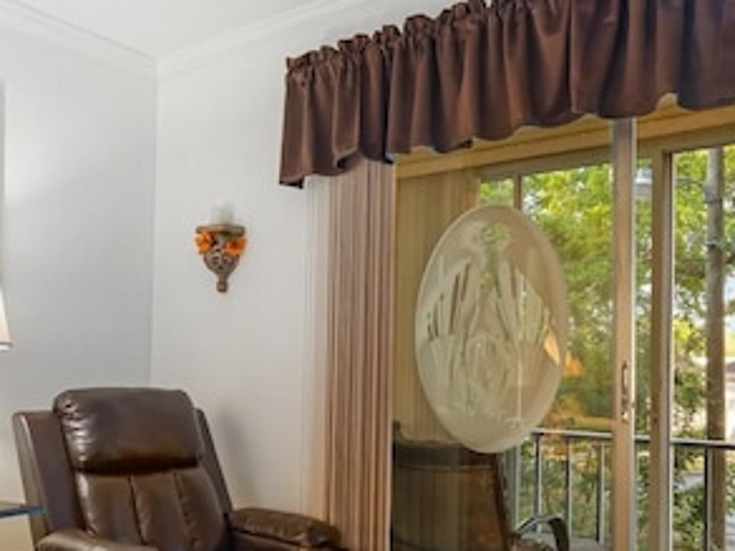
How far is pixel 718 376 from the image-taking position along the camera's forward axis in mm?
4166

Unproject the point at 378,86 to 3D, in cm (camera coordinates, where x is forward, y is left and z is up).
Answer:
(310, -3, 68)

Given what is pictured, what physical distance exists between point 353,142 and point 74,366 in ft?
5.08

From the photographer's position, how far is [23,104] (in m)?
3.32

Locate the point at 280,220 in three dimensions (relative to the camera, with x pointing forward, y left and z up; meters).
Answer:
(3.47, 0.38, 0.23)

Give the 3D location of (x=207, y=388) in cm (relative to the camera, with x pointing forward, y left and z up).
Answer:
(361, 73, -52)

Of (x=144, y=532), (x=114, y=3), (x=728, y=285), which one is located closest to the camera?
(x=144, y=532)

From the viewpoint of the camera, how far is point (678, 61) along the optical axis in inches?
98.4

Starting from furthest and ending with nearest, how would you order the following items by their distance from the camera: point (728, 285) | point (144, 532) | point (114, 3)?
point (728, 285) > point (114, 3) > point (144, 532)

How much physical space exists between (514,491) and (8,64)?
2.62 metres

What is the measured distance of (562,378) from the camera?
2.89 metres

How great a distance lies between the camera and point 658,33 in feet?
8.30

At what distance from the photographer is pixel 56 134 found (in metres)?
3.44

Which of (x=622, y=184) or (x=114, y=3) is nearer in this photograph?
(x=622, y=184)

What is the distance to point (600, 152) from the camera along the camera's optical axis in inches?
113

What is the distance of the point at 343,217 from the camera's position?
10.5 feet

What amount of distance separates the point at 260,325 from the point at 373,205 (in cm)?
76

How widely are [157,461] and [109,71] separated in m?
1.85

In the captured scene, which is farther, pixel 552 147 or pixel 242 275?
pixel 242 275

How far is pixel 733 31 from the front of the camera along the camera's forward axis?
2437mm

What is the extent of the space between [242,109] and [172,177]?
503 mm

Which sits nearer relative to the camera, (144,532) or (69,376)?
(144,532)

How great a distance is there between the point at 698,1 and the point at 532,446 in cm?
154
